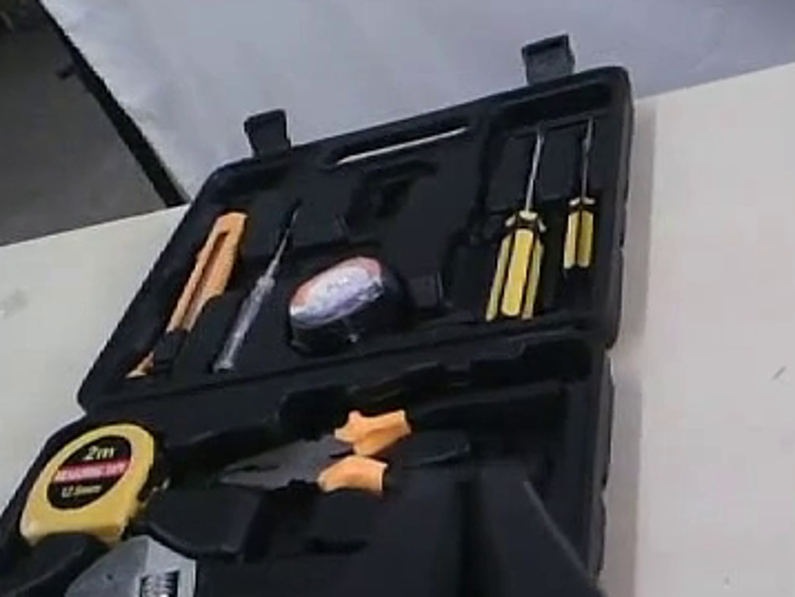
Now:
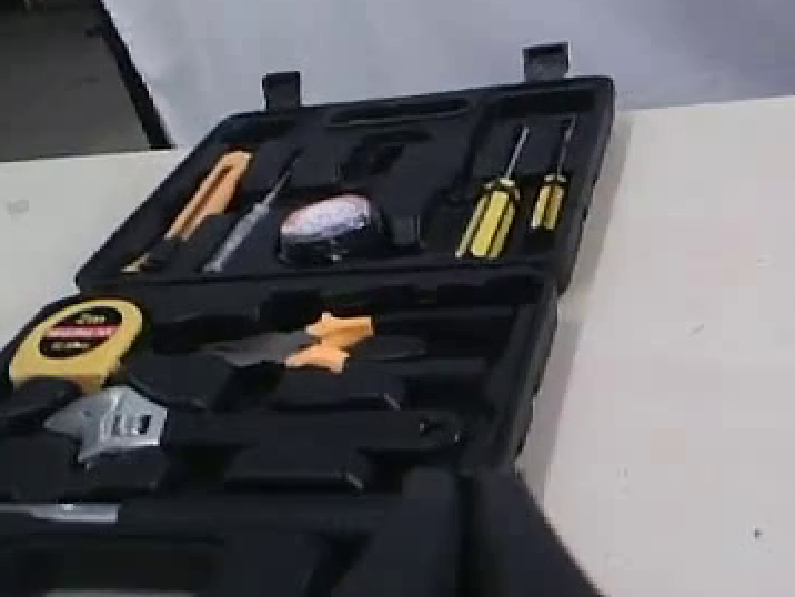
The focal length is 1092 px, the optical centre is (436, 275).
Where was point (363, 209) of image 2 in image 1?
[374, 276]
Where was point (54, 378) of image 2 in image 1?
[69, 533]
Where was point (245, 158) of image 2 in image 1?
[240, 220]
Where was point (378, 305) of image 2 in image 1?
[409, 395]
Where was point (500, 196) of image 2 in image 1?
[524, 234]
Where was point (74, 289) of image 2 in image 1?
[78, 411]
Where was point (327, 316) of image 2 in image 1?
[355, 415]
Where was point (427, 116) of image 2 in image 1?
[429, 142]
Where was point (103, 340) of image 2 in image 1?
[115, 479]
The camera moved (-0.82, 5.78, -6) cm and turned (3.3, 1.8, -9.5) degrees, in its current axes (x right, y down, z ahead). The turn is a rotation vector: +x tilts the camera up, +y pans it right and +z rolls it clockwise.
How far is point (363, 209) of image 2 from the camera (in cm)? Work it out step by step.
Same point in image 1: (374, 276)
Lens distortion: small
With the camera's turn undone = (374, 276) rotated by (-3.3, -1.8, 9.5) degrees = (335, 326)
Parallax in y = 326 - 209 = 117 px
Pixels from centre = 326 - 275 = 51 px
Depth = (focal length × move down - pixels from centre × move ahead) / parallax = (1092 × 5.78 - 51 × (-6)) / 117 = (6311.76 - (-306)) / 117 = 6617.76 / 117 = 56.6 cm
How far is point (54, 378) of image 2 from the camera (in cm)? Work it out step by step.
Same point in image 1: (69, 533)
Lens distortion: small
With the camera's turn undone = (69, 533) rotated by (-3.3, -1.8, 9.5) degrees = (-19, 534)
Parallax in y = 534 - 378 = 156 px
Pixels from centre = 534 - 275 = 259 px
Depth = (focal length × move down - pixels from centre × move ahead) / parallax = (1092 × 5.78 - 259 × (-6)) / 156 = (6311.76 - (-1554)) / 156 = 7865.76 / 156 = 50.4 cm
